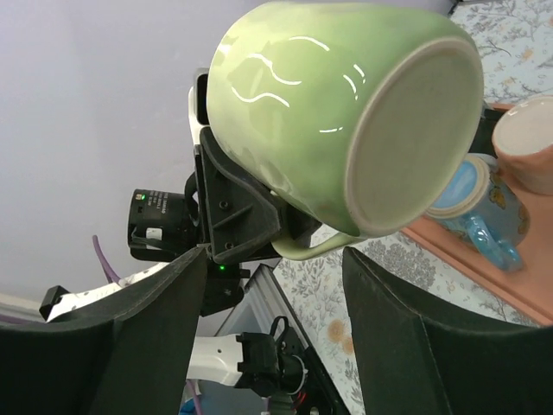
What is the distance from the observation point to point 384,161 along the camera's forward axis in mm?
110

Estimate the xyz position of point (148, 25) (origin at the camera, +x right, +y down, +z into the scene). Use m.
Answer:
(-0.223, -0.321, 0.582)

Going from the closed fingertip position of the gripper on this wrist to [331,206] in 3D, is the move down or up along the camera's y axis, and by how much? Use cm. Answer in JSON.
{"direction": "up", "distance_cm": 2.1}

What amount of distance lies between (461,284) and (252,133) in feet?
1.439

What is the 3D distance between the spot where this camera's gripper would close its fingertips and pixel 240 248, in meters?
0.067

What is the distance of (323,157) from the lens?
10.7 centimetres

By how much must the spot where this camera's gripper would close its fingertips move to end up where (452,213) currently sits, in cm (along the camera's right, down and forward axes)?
(19.3, -1.6, 21.8)

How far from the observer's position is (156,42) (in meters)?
0.596

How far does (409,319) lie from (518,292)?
406mm

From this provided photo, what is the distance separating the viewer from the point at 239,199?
0.226 meters

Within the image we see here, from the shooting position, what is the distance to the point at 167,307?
97 mm

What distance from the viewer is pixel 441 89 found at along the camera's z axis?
108 mm

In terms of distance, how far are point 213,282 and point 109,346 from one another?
11.17 inches

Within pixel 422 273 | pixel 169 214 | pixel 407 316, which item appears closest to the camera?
pixel 407 316

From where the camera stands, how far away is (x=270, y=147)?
0.123 meters

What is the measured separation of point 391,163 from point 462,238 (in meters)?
0.349

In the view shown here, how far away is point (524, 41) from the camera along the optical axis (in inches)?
21.06

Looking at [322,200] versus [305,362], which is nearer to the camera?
[322,200]

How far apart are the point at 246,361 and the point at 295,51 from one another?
50.4cm

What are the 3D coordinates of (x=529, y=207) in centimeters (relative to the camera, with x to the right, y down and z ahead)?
(31.3, -0.5, 41.6)

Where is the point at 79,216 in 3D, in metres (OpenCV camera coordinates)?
(-0.398, 0.011, 0.677)

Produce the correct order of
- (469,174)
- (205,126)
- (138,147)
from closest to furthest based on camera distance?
(205,126), (469,174), (138,147)

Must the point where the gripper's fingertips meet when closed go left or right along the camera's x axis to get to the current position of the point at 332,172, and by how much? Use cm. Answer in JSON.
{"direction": "right", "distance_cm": 1.9}

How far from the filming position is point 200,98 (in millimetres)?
268

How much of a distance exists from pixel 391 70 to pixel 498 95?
56.1 centimetres

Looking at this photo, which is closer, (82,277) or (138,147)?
(138,147)

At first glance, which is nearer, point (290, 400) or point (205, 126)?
point (205, 126)
